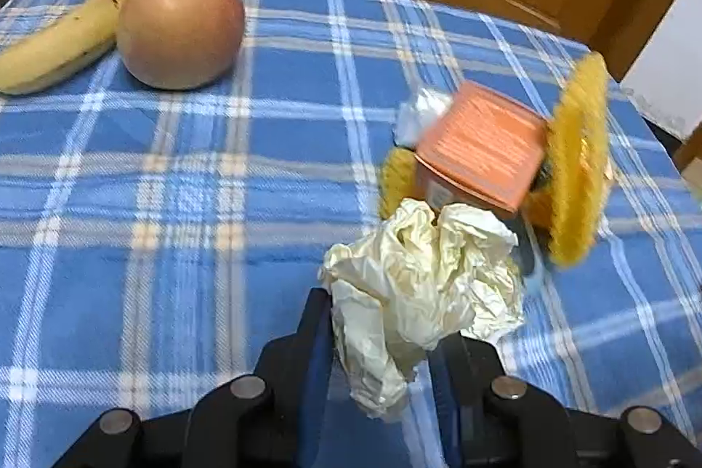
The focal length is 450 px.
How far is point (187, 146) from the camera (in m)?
0.205
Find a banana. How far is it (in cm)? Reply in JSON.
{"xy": [53, 54], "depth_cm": 18.6}
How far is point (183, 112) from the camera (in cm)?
21.7
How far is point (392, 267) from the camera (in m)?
0.099
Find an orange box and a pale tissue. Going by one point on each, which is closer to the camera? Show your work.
Orange box: pixel (481, 155), depth ≈ 17.1 cm
Pale tissue: pixel (412, 283), depth ≈ 9.9 cm
Comparison: 9.9 < 17.1
Closer: pale tissue
